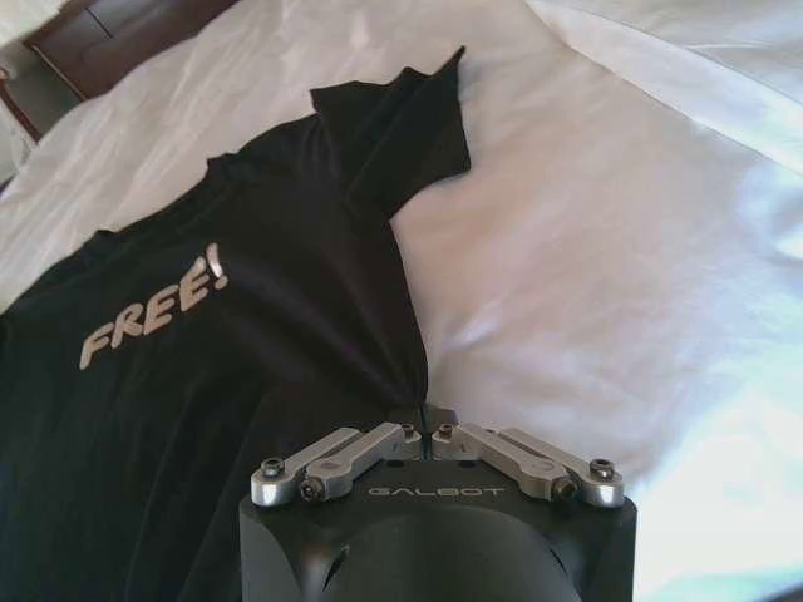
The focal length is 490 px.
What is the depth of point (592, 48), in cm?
35.3
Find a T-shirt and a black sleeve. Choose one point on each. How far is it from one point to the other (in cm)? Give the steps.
T-shirt: at (213, 335), depth: about 37.9 cm
Black sleeve: at (397, 137), depth: about 40.0 cm
Gap across the image: about 21.4 cm
Depth gap = 40.0 - 37.9 = 2.1 cm
Straight-line distance = sqrt(gap across the image^2 + depth gap^2) = sqrt(21.4^2 + 2.1^2) = 21.5 cm
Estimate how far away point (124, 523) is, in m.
0.30
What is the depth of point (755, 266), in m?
0.22
